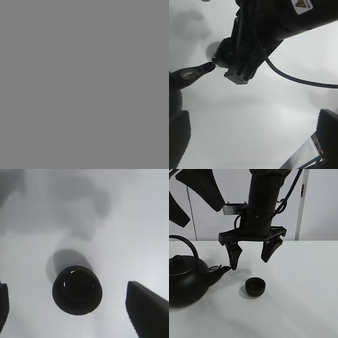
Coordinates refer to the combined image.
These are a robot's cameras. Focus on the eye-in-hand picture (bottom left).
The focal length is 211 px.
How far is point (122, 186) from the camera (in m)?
0.209
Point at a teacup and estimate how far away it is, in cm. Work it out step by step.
Location: (77, 289)
Opposite edges: (59, 273), (95, 309)
Apparent span = sqrt((95 - 59)**2 + (309 - 273)**2) = 51 px
True span ~ 5.2 cm
Depth = focal length * true span / apparent span = 211 * 5.2 / 51 = 21.5 cm
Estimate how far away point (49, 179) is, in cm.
21.1
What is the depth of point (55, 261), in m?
0.237
